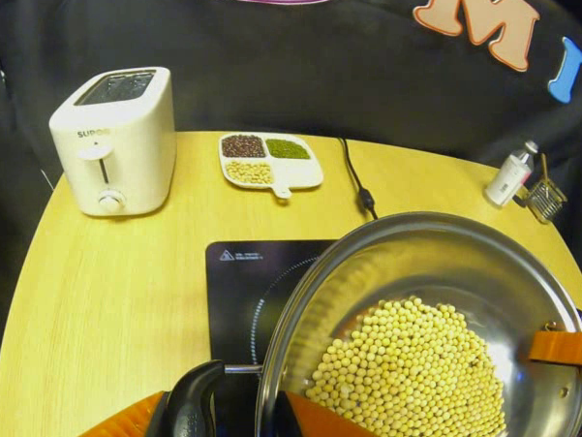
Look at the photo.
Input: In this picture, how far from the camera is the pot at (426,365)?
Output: 8.1 inches
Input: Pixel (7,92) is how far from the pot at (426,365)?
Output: 28.1 inches
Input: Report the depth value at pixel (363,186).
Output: 19.9 inches
